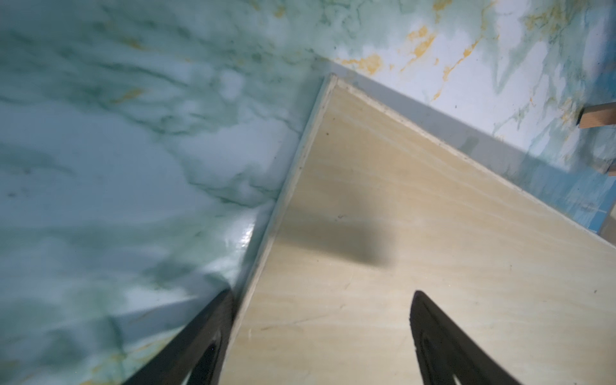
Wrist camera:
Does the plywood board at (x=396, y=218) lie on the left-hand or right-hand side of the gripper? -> Right.
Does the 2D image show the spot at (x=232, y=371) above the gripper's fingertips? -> No.
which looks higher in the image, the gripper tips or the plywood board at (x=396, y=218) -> The plywood board at (x=396, y=218).
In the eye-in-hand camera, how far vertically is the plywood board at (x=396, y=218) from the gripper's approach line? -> Up 16 millimetres.
